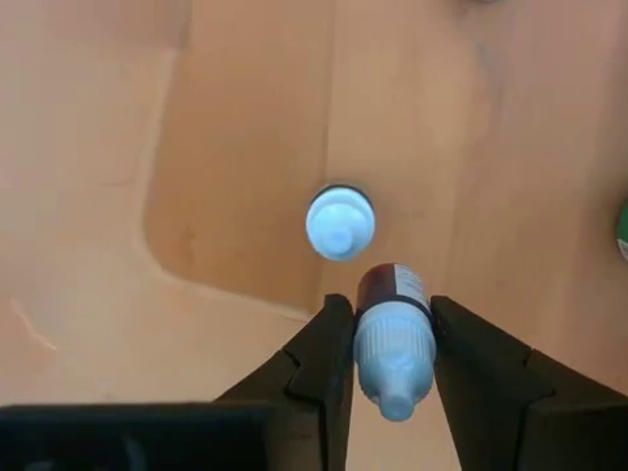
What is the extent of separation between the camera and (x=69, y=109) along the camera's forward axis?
5.44 inches

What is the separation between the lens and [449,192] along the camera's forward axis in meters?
0.135

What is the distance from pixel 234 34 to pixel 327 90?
0.032 metres

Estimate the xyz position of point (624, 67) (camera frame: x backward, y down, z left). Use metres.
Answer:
(-0.123, -0.052, -0.096)

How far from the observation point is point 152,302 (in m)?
0.151

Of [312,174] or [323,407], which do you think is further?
[312,174]

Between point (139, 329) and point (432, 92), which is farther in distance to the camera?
point (139, 329)

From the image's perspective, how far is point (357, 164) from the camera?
0.443ft

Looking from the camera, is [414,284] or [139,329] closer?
[414,284]

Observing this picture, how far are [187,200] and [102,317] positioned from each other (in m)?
0.053

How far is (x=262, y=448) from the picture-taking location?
3.6 centimetres

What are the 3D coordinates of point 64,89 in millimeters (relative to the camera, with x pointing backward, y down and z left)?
(-137, -45, 76)

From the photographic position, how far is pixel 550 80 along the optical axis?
0.411 feet

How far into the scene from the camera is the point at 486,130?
130 mm

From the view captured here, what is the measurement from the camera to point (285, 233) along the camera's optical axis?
0.465 feet

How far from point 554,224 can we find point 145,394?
156 mm

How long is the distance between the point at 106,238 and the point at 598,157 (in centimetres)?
16.4

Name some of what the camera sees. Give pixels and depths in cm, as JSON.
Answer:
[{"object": "small white-capped bottle", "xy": [391, 343], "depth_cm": 8.3}]
